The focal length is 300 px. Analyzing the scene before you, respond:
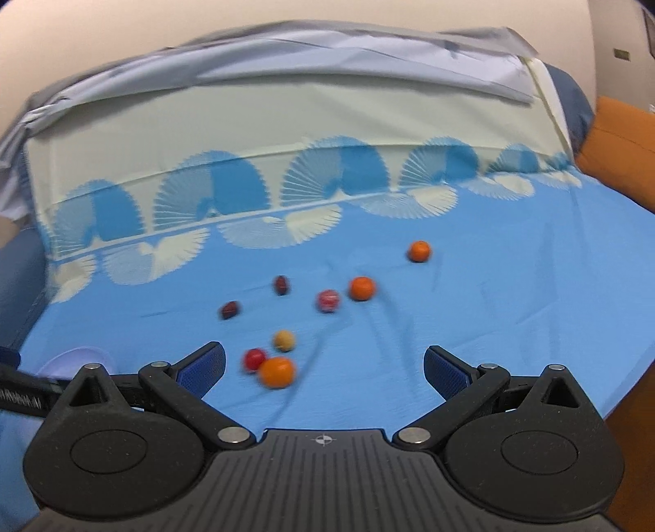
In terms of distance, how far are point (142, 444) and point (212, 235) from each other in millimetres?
634

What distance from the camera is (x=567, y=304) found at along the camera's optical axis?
35.5 centimetres

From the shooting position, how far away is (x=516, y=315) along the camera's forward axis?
362 mm

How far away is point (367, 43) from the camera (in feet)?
1.91

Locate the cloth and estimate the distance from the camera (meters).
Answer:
(491, 311), 0.377 meters

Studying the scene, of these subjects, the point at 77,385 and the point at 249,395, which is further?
the point at 249,395

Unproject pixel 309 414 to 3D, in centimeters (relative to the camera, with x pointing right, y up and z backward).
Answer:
(-1.7, -14.2, -28.8)

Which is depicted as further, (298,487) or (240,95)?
(240,95)

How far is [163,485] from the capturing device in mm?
38

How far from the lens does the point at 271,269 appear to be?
1.696ft

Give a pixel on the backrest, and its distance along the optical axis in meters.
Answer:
(287, 107), 0.613 meters

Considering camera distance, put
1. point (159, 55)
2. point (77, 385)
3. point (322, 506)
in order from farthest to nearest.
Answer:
point (159, 55), point (77, 385), point (322, 506)

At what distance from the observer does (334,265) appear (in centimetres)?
50.9

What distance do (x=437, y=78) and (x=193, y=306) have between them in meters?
0.78

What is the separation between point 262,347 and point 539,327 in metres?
0.37

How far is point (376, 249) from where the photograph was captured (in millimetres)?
535

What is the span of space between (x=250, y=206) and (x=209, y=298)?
285 mm

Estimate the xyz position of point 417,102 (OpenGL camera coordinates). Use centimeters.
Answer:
(23.6, 44.3, -67.2)

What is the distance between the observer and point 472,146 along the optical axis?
740 millimetres

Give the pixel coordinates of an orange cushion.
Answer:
(622, 147)
